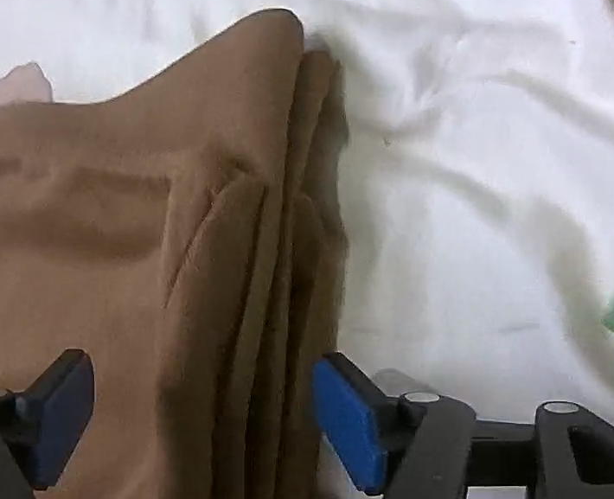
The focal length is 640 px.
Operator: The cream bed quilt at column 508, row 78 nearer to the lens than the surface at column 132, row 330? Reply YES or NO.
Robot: YES
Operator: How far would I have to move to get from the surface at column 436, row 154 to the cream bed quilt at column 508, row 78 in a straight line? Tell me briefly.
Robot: Roughly 1.2 inches in a straight line.
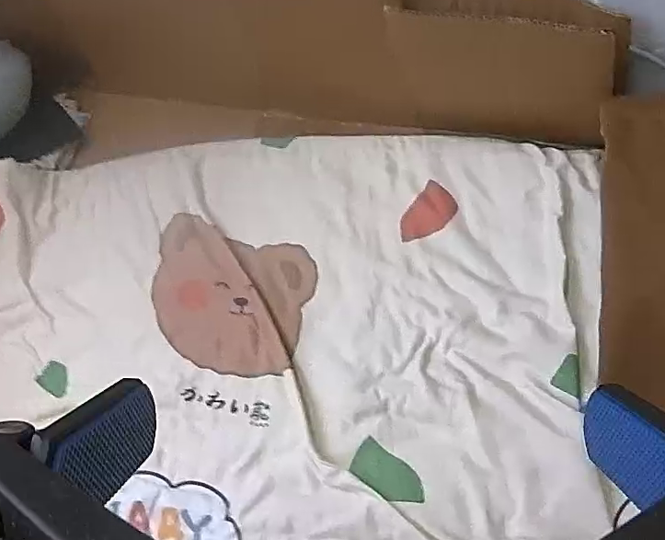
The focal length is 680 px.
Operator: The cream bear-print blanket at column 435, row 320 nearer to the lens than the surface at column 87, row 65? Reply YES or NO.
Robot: YES
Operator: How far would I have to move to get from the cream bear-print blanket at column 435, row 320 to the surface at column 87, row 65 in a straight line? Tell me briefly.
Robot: Roughly 25.1 inches in a straight line.
